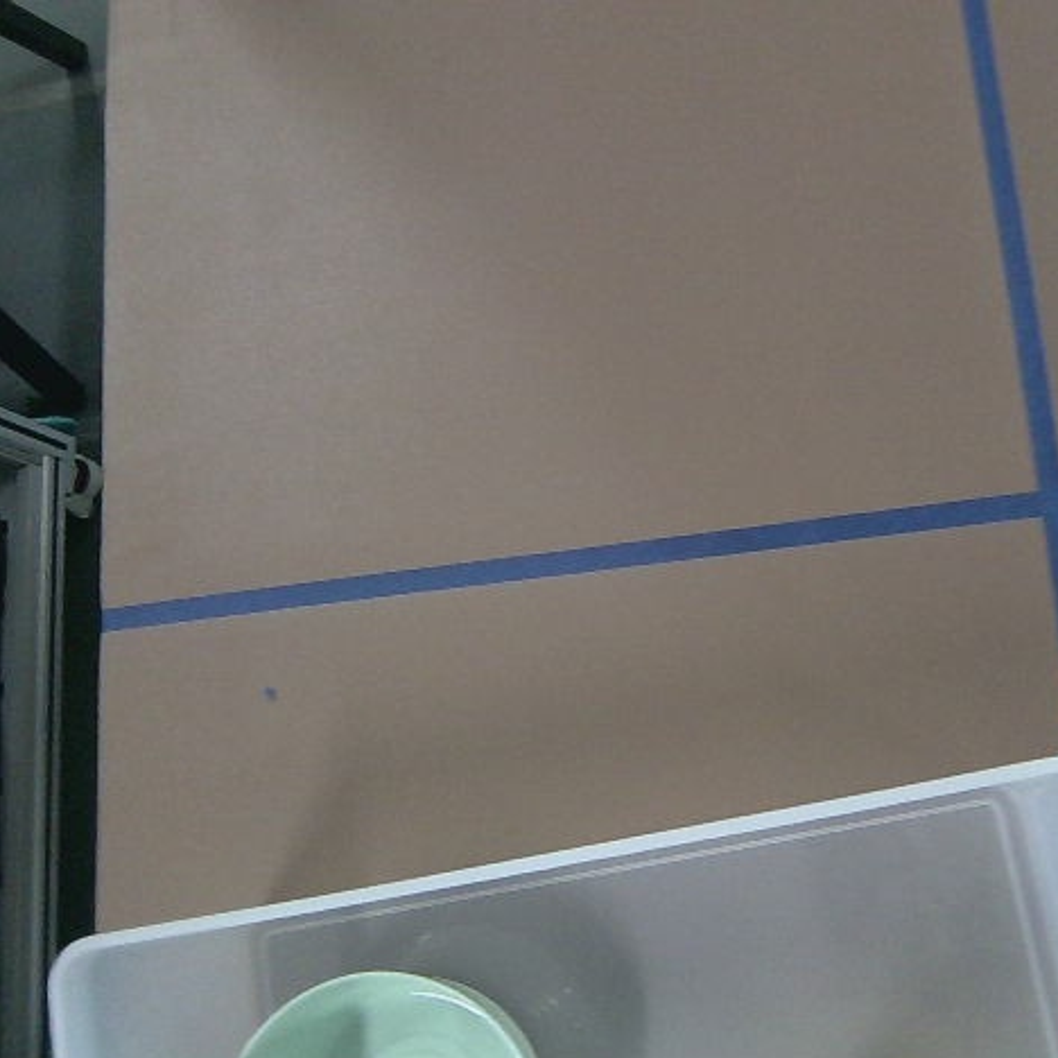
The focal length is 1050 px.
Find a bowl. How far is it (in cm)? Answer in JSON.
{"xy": [376, 1038], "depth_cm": 39.1}
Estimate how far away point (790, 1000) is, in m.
0.38
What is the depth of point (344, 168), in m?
0.47
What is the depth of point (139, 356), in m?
0.46
